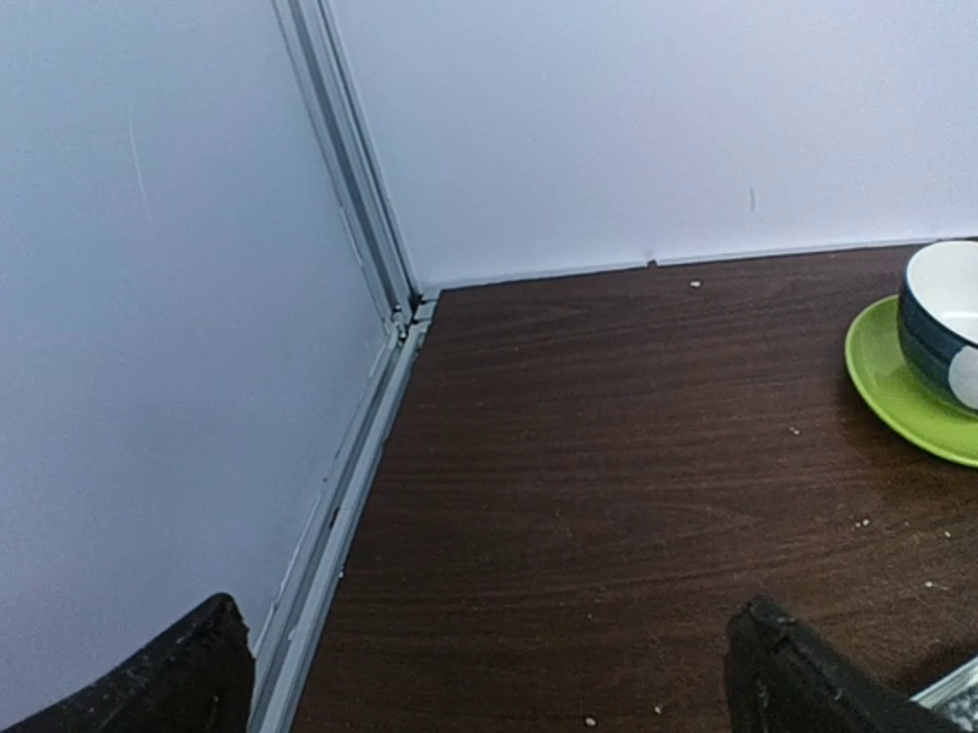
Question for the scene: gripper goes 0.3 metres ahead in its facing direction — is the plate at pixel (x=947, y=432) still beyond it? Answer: No
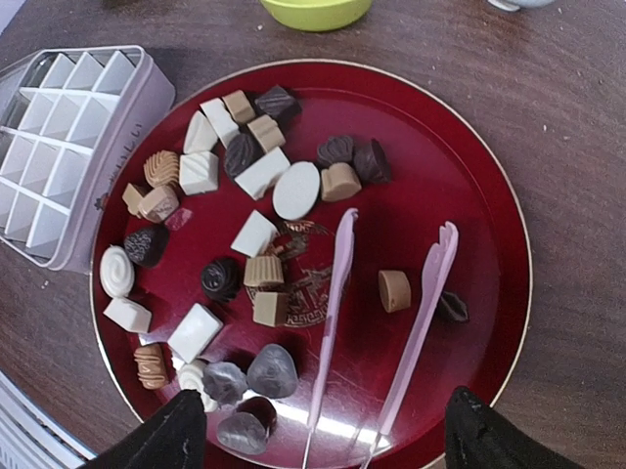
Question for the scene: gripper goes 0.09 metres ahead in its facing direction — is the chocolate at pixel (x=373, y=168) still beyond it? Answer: Yes
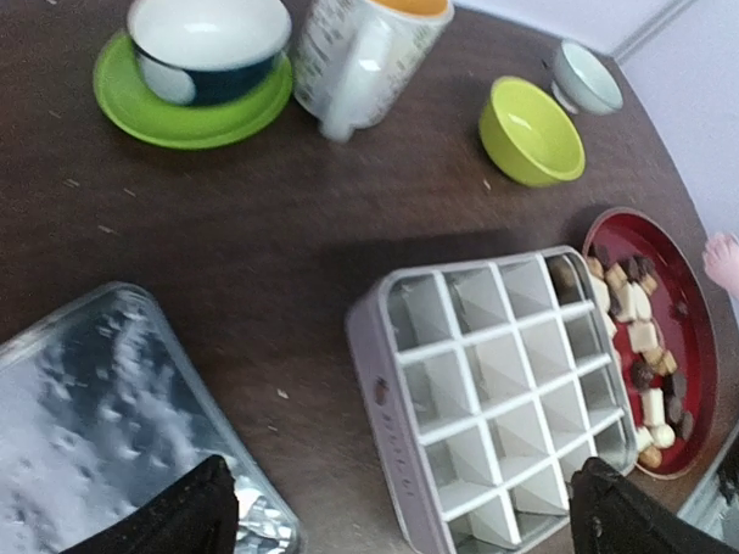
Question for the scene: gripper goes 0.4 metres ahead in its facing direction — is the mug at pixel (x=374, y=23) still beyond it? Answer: No
